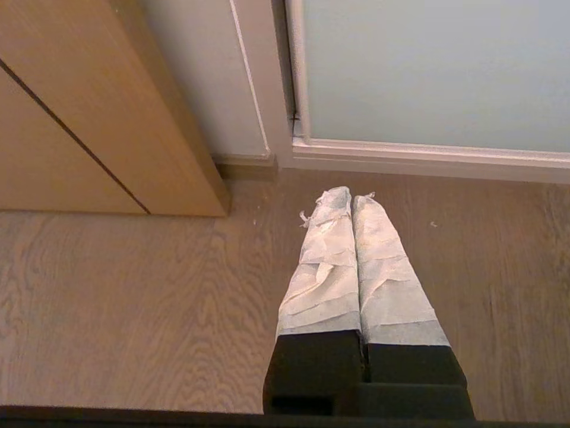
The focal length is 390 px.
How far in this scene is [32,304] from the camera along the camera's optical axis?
0.76 metres

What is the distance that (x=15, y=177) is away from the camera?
0.67 m

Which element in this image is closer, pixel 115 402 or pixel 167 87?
pixel 167 87

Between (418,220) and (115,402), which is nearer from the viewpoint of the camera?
(115,402)

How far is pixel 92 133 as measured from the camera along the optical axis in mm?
531

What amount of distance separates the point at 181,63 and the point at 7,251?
0.56 meters

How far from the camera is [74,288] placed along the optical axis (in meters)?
0.76

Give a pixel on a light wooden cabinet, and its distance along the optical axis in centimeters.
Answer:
(50, 119), 51.0 centimeters

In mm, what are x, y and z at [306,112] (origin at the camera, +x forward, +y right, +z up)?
(688, 39, 180)

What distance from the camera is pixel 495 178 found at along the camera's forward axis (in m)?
0.78

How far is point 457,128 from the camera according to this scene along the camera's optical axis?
682 mm

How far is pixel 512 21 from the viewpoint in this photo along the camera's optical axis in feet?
1.54

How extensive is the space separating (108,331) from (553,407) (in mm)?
784

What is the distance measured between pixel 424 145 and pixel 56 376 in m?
0.80

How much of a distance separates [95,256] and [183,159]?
0.35 m

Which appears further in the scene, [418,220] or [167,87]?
[418,220]

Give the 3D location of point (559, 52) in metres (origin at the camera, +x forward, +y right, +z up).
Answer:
(0.502, 0.377, 0.222)

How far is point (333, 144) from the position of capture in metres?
0.77
